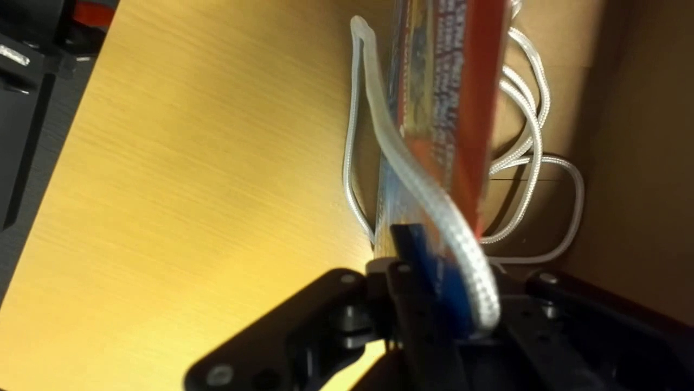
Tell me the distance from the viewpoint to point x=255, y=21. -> Close to 27.7 centimeters.
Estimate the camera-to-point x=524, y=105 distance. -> About 29.3 centimeters from the camera.
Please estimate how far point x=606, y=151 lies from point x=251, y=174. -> Best guess: 28.1 centimeters.
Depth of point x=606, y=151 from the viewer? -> 31.2 centimeters, roughly.
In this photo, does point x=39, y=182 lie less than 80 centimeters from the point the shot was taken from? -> Yes
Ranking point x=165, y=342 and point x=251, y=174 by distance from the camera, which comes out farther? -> My answer is point x=165, y=342.
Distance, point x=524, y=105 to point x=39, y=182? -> Best guess: 38.8 centimeters.
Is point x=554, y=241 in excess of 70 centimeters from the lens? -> No
